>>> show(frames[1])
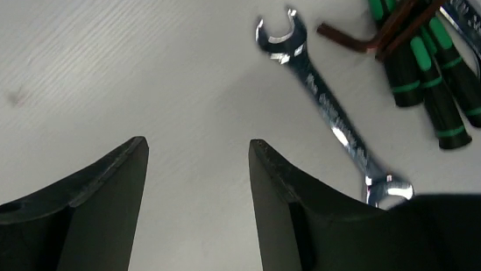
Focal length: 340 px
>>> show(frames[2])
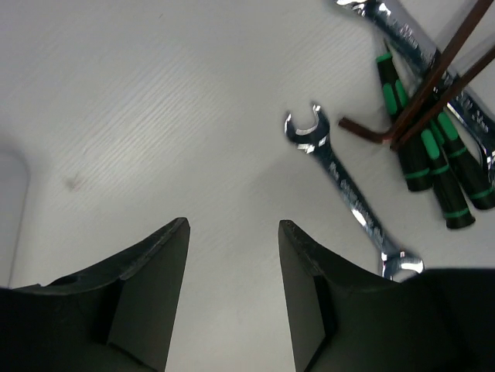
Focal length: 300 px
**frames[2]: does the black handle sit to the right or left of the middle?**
right

